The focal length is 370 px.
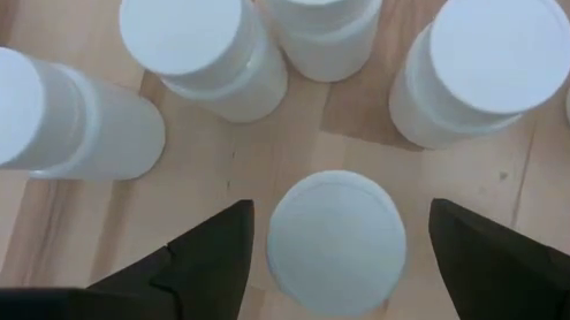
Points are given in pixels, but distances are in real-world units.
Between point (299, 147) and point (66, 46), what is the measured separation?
127 mm

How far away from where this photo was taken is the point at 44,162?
12.0 centimetres

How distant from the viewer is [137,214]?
177mm

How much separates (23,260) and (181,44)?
14.8 centimetres

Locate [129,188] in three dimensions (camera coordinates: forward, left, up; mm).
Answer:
(179, 72, -13)

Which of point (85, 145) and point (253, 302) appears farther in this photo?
point (253, 302)

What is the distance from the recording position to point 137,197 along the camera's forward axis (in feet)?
0.583

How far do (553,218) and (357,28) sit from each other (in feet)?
0.380

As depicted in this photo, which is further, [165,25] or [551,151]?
[551,151]

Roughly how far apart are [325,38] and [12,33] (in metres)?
0.171

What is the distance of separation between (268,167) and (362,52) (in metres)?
0.064

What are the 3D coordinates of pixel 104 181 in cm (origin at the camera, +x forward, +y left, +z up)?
(16.4, 7.7, -0.9)

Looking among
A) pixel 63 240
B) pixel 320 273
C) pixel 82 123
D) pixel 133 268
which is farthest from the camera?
pixel 63 240

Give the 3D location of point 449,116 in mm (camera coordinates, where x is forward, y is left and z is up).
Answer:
(106, -48, 13)

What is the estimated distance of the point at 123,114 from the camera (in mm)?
144

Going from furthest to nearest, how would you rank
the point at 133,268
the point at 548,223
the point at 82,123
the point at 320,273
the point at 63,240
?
the point at 63,240
the point at 548,223
the point at 82,123
the point at 320,273
the point at 133,268

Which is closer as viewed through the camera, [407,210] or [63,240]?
[407,210]

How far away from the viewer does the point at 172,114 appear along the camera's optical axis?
178 mm

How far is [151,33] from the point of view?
10.5 cm

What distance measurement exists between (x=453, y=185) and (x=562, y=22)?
0.269 ft

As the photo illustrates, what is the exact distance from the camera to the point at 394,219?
0.304 feet

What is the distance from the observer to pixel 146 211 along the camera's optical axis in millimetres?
177

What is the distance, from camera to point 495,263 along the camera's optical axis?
7.3 cm
